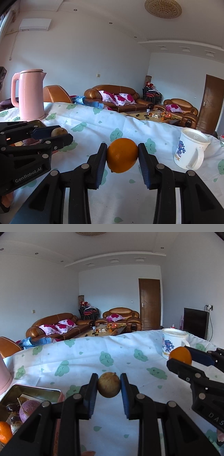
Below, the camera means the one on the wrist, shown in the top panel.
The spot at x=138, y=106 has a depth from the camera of 2.94 meters.
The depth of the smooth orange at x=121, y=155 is 0.10 meters.
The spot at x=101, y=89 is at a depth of 2.83 meters.
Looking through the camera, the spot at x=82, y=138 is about 0.33 meters away.
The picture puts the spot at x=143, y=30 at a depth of 2.53 meters.
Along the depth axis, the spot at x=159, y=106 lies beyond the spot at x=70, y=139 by 3.03 meters.
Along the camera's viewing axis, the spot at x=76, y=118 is 0.42 meters out.
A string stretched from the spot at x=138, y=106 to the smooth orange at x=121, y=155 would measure 2.95 meters.
